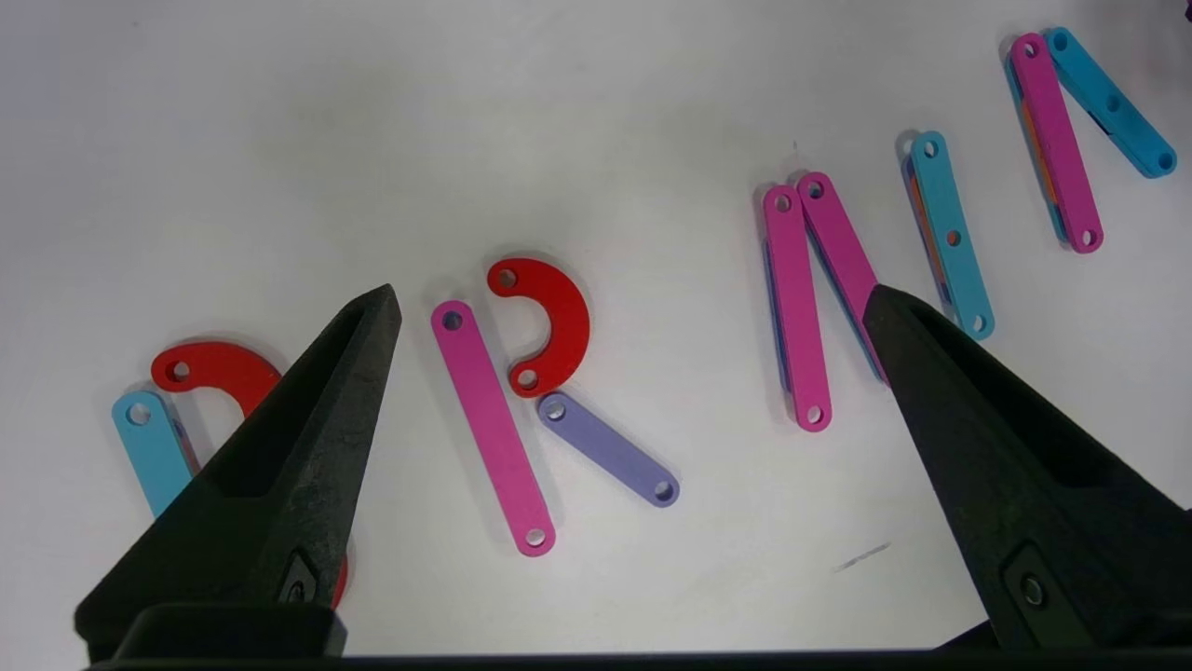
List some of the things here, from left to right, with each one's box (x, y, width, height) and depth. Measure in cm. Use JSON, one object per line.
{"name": "red curved piece", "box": [151, 341, 197, 268], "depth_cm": 26.7}
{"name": "pink flat bar", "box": [431, 301, 125, 255], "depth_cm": 28.4}
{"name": "red curved piece", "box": [487, 258, 103, 140], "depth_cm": 29.5}
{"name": "purple flat bar", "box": [537, 391, 142, 117], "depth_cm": 30.1}
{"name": "pink flat bar", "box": [763, 185, 69, 247], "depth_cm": 31.3}
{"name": "pink flat bar", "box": [796, 172, 90, 209], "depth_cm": 31.6}
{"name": "pink flat bar", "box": [1009, 33, 95, 220], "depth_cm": 33.9}

